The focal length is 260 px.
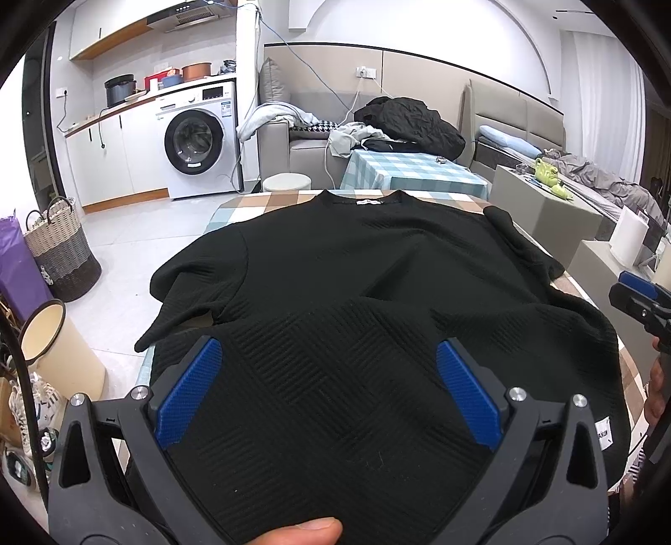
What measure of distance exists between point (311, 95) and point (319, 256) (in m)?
2.423

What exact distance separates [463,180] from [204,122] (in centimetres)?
194.7

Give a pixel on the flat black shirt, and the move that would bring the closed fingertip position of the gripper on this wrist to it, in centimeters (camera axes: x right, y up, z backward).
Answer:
(356,268), offset (5.3, 2.7, -34.3)

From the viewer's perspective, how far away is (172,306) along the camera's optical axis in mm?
362

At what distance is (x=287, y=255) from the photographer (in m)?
0.489

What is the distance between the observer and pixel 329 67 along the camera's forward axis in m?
2.095

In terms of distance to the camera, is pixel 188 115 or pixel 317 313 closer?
pixel 317 313

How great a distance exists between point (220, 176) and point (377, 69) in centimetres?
196.0

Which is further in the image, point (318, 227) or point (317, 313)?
point (318, 227)

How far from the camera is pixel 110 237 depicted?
1588 millimetres

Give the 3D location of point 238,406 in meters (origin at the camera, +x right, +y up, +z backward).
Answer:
(-0.104, -0.164, -0.256)

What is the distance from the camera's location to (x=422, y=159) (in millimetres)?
1662

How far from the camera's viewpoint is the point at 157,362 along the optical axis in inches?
9.65

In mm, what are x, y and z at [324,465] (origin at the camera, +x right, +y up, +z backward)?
(-4, -204, -205)

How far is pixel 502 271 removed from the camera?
18.44 inches

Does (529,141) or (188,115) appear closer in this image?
(188,115)

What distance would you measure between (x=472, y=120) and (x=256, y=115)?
2428mm

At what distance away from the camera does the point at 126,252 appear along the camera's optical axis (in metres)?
1.425
